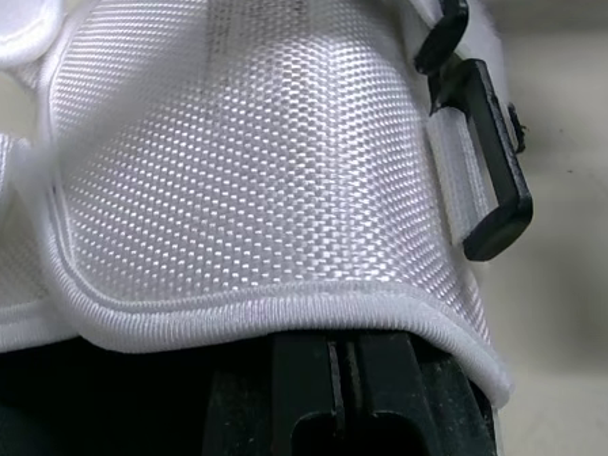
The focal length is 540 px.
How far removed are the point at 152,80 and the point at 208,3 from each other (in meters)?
0.019

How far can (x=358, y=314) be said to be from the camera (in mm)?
67

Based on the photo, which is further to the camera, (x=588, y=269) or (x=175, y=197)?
(x=588, y=269)

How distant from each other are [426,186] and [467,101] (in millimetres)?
16

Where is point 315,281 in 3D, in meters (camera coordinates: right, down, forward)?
(0.001, 0.007, 0.069)

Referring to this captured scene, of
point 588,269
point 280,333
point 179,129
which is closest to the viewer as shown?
point 280,333

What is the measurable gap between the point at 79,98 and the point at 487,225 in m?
0.079

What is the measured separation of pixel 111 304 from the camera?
2.90 inches

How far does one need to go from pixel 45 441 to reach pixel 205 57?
0.250 ft

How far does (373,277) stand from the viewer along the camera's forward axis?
7.0cm

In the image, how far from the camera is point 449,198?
8.8 cm

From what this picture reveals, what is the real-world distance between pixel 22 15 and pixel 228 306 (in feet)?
0.277

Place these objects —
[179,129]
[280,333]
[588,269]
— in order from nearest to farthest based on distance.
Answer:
1. [280,333]
2. [179,129]
3. [588,269]

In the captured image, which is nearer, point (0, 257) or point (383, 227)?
point (383, 227)

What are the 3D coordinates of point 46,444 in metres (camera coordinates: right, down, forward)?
(-0.047, 0.040, 0.096)

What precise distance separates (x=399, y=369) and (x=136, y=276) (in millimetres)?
38

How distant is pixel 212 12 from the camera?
97mm

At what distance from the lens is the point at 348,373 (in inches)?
2.51

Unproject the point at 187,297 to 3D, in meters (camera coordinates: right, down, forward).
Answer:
(-0.016, 0.009, 0.071)

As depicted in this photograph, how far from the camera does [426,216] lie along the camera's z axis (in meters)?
0.085

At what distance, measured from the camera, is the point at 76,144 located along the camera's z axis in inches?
3.77

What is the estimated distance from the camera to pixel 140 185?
85 millimetres

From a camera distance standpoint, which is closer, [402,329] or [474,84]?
[402,329]
